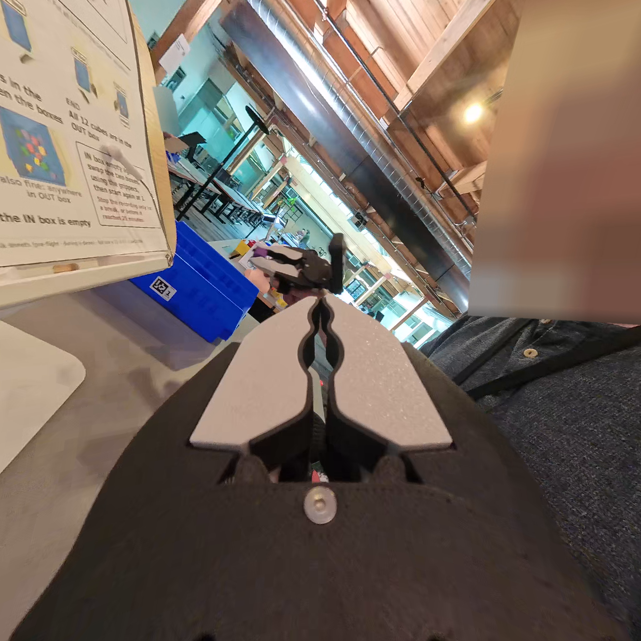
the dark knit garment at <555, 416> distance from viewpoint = 24.4 centimeters.
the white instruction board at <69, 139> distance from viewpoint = 17.2 centimeters.
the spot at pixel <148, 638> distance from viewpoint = 3.6 centimeters.
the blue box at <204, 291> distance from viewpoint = 50.6 centimeters.
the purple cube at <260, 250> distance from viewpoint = 50.3 centimeters.
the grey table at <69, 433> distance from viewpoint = 25.5 centimeters.
